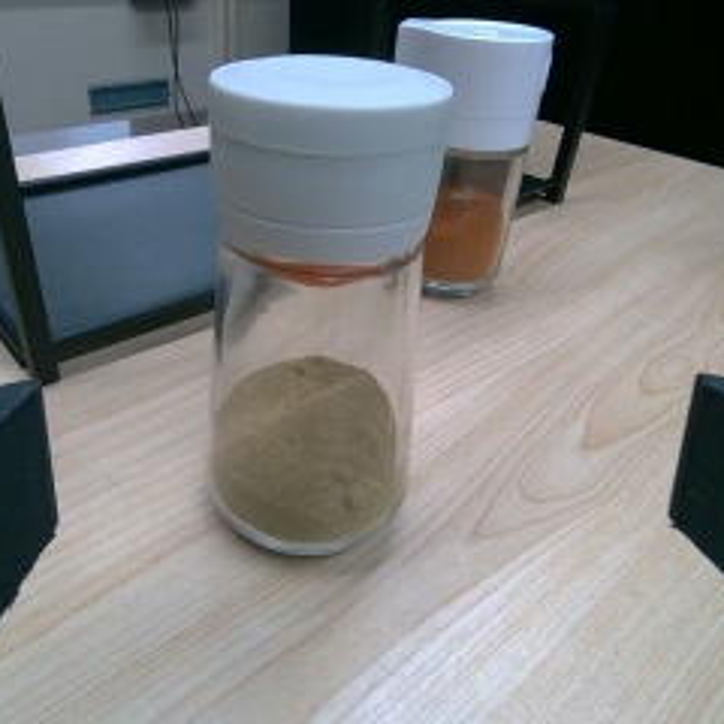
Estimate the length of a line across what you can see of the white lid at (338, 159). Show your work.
Real size ≈ 5.5 cm
Edge pixels: (211, 149), (440, 168)
Apparent size = √((440 - 211)² + (168 - 149)²) = 230 px
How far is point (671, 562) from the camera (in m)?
0.224
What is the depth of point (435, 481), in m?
0.254
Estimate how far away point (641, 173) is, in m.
0.583
